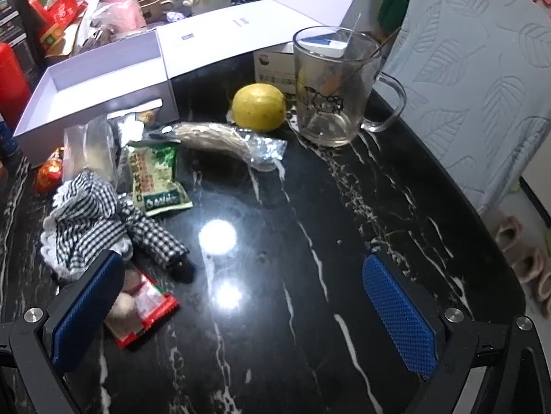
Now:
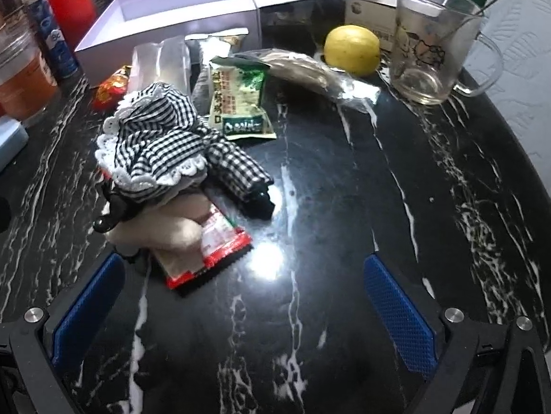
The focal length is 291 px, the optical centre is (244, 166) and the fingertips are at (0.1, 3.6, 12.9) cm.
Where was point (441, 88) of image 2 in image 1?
[350, 127]
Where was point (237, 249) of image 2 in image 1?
[167, 311]
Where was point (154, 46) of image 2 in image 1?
[80, 130]
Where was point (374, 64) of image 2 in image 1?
[280, 118]
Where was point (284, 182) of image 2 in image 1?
[201, 248]
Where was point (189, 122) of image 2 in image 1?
[111, 211]
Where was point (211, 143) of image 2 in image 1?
[134, 224]
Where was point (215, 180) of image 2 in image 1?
[144, 253]
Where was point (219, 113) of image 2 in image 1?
[139, 192]
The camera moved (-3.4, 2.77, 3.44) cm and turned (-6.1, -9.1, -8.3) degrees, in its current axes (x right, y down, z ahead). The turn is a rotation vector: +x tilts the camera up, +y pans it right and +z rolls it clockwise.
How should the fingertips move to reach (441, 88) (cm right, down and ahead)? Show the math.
Match in image 1: (350, 127)
Lens distortion: too large to triangulate
Depth ≈ 22.5 cm
Right of the camera ≈ 18.9 cm
Down from the camera ≈ -7.4 cm
Offset = (right, down, depth) - fingertips = (18.9, -7.4, 22.5) - (0.1, 3.6, 12.9) = (18.8, -11.0, 9.6) cm
Between the fingers? no
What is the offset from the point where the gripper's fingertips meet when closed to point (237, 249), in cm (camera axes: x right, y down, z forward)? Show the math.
Match in image 1: (167, 311)
Lens distortion: too large to triangulate
Depth ≈ 17.3 cm
Right of the camera ≈ -0.4 cm
Down from the camera ≈ 5.1 cm
Offset = (right, down, depth) - fingertips = (-0.4, 5.1, 17.3) - (0.1, 3.6, 12.9) = (-0.5, 1.5, 4.4) cm
Between the fingers? no
